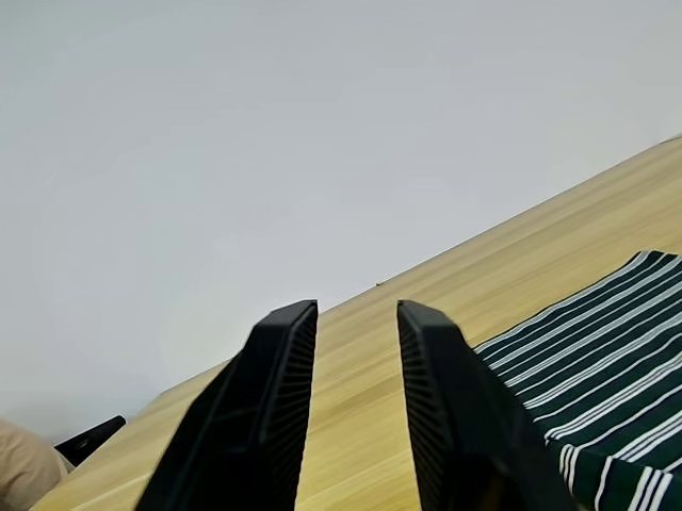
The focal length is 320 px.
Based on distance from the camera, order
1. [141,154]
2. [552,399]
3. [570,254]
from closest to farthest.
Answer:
[552,399] < [570,254] < [141,154]

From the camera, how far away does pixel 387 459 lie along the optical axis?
0.893ft

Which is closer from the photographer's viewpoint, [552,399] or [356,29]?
[552,399]

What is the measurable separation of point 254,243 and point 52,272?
0.432 m

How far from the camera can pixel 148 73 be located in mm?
593

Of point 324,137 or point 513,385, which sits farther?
point 324,137

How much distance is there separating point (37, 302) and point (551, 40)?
1189 millimetres

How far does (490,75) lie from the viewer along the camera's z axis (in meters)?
0.633

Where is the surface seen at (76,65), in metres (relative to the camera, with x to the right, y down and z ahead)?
(-0.493, -0.386, 0.580)

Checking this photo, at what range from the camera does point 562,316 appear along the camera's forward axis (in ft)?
1.149

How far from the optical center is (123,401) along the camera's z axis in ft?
2.536

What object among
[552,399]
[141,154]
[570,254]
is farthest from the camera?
[141,154]

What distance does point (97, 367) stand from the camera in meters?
0.748

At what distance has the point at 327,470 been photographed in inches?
11.53

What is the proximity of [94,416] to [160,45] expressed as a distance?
0.831 m

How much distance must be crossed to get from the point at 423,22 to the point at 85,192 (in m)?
0.736

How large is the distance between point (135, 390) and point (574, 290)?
89.8 cm

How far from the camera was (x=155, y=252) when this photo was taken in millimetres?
690

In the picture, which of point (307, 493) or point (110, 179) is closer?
point (307, 493)

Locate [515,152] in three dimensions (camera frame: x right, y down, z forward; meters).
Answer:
(0.352, -0.259, 0.674)

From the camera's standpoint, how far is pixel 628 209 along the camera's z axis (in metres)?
0.505

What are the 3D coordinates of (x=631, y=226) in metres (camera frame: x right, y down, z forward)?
(0.403, -0.072, 0.456)

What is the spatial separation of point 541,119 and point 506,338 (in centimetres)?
53.9
